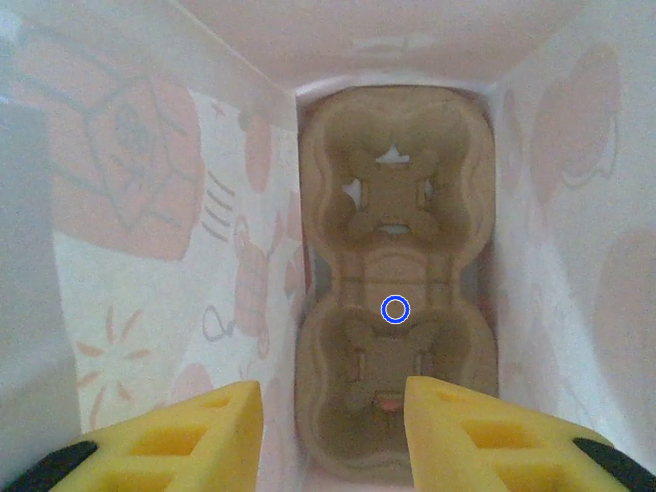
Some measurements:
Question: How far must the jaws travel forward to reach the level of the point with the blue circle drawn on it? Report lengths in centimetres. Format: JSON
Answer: {"answer_cm": 10.8}

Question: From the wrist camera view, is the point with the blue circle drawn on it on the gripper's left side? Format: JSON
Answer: {"answer": false}

